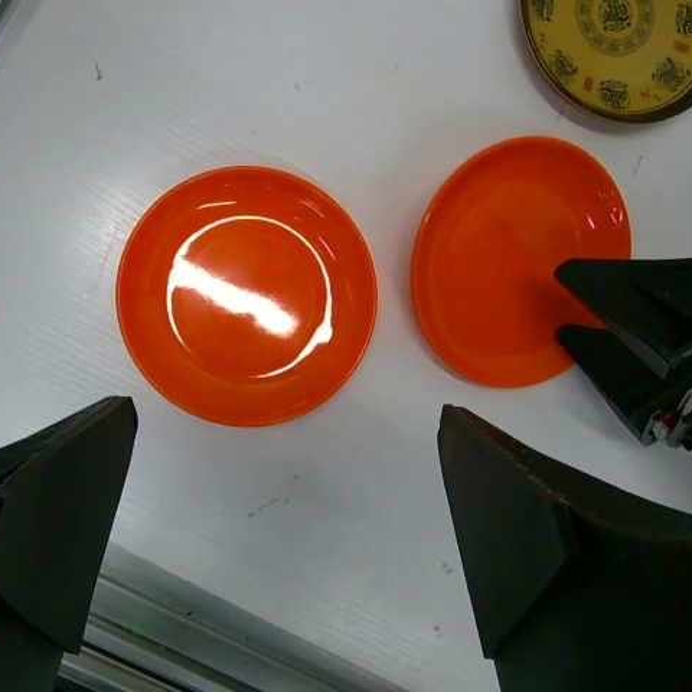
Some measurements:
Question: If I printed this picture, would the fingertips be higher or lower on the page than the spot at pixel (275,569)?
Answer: higher

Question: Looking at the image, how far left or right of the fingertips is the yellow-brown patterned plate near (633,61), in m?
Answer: 0.219 meters right

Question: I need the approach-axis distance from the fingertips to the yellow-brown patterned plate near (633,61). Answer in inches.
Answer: 11.8 inches

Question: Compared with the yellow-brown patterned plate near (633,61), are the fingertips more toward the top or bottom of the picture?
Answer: bottom

